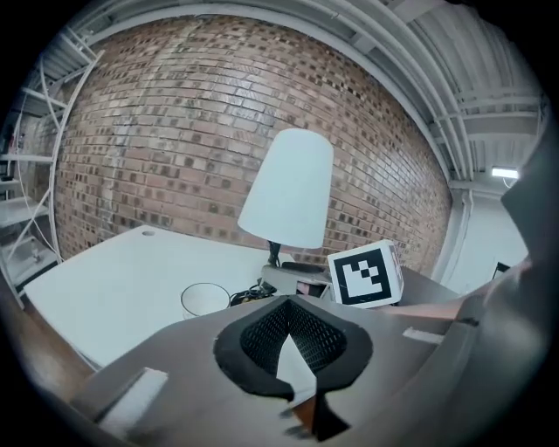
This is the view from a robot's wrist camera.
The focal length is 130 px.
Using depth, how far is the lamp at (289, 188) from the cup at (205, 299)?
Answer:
The lamp at (289, 188) and the cup at (205, 299) are 237 mm apart.
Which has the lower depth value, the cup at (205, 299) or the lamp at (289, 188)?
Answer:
From the camera's viewpoint, the closer of the cup at (205, 299) and the lamp at (289, 188) is the lamp.
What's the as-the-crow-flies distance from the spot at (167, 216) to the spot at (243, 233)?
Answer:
Measured in 3D, the distance from the spot at (167, 216) to the spot at (243, 233) is 398 mm.
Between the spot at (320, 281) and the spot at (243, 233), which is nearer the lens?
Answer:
Between the spot at (320, 281) and the spot at (243, 233), the nearer to the camera turns out to be the spot at (320, 281).
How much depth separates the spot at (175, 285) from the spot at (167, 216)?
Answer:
The offset in depth of the spot at (167, 216) relative to the spot at (175, 285) is 255 mm.
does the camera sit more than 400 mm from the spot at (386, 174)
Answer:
Yes.
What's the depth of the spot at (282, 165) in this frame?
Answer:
Relative to the camera, the spot at (282, 165) sits at a depth of 175 mm.
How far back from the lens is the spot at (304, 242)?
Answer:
The spot at (304, 242) lies at roughly 178 mm from the camera.
